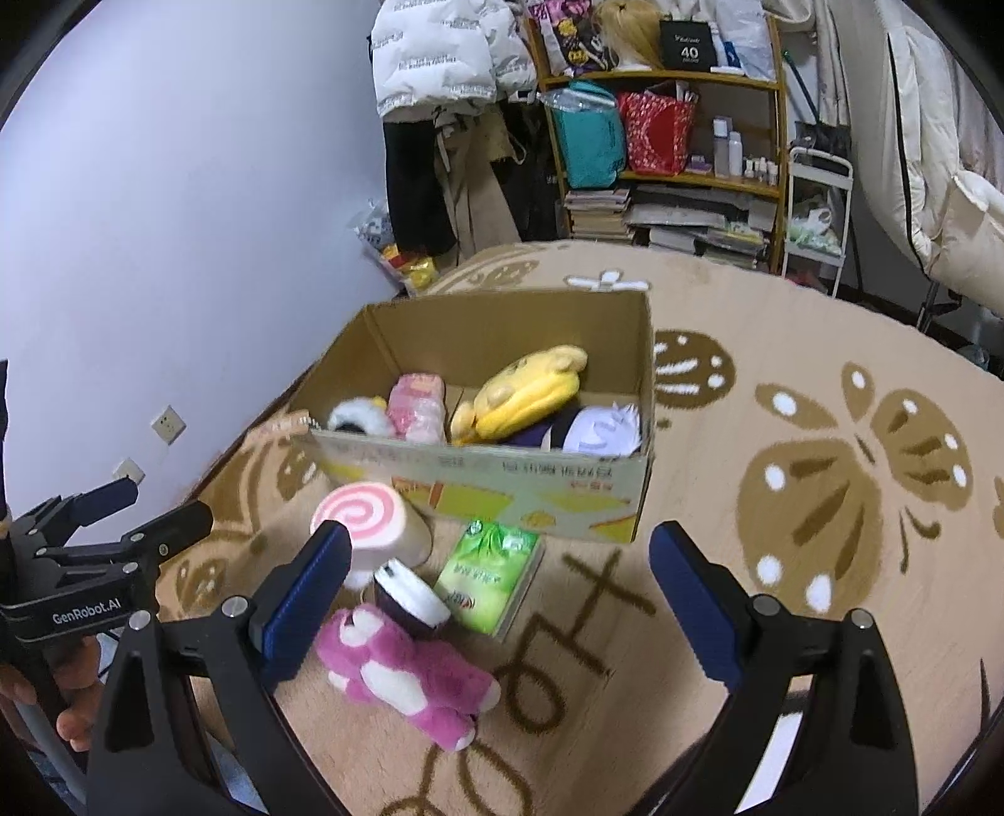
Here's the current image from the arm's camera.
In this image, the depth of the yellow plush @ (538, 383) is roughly 27.2cm.
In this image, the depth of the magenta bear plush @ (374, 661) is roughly 18.3cm.
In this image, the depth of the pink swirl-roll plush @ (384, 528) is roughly 23.8cm.
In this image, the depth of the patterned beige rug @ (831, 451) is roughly 24.2cm.
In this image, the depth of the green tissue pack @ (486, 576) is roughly 22.6cm.
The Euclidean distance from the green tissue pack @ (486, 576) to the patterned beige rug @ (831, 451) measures 30.3cm.
